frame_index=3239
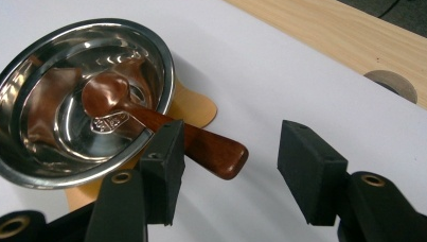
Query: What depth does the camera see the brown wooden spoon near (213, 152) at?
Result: ~97mm.
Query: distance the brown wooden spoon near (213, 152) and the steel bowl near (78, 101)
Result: ~164mm.
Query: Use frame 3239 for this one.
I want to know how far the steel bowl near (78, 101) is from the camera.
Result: ~203mm.
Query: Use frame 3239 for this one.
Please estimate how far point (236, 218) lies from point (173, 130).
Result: ~105mm.
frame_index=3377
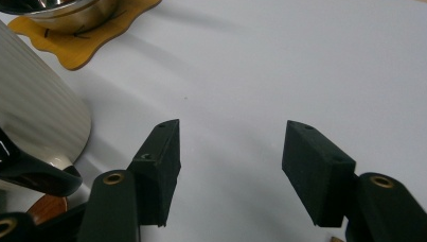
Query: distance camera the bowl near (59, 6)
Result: ~197mm.
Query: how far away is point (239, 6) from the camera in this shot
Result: ~255mm.
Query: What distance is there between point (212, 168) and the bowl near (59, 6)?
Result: ~191mm.
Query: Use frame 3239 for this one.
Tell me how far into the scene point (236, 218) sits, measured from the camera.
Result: ~163mm.
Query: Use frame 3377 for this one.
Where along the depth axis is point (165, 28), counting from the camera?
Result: ~248mm.
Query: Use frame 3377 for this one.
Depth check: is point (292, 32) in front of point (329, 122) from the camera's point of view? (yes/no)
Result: No.
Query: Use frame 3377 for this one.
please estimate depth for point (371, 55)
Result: ~205mm.
